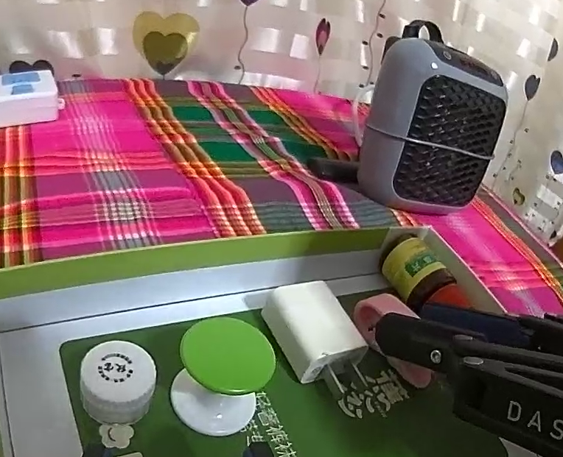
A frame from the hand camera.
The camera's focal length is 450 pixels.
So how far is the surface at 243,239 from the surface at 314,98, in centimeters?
Roughly 39 cm in a straight line.

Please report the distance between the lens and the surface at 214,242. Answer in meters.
Estimated at 0.19 m.

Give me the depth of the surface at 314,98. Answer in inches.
About 21 in.

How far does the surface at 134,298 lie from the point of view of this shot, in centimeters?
Maybe 18 cm.

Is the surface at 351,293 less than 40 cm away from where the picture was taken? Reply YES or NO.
YES.

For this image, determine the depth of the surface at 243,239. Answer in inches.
I'd estimate 8 in.

